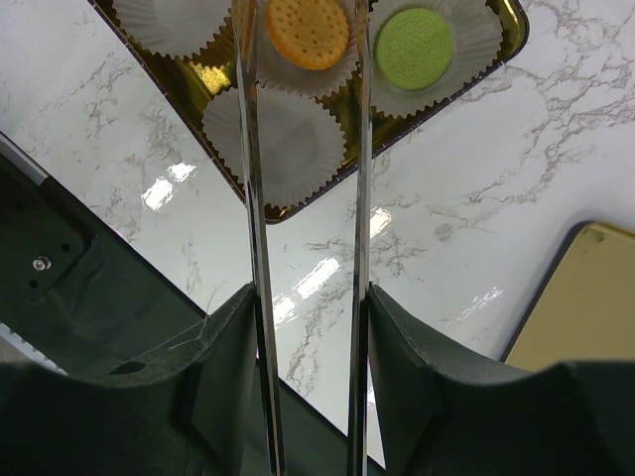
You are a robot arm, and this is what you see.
Q1. How much is the distance from the point at (284, 187) to the orange round cookie at (308, 30)? [inches]
A1. 3.3 in

Q2. 20 in — is the point at (284, 187) closer than that to the camera? True or false?
A2. True

Q3. Need depth of the orange round cookie at (308, 30) from the camera. [inches]
A3. 7.9 in

Q4. Give the range difference of the point at (153, 101) relative to the point at (497, 50). [inches]
A4. 2.0 in

Q5. distance camera the point at (603, 49)
[inches]
A5. 9.3 in

Q6. Would you say the point at (374, 40) lies more than 4 in from where the camera is? True or false?
A6. True

Q7. Find the distance between the point at (21, 24) and the camera. [inches]
A7. 9.5 in

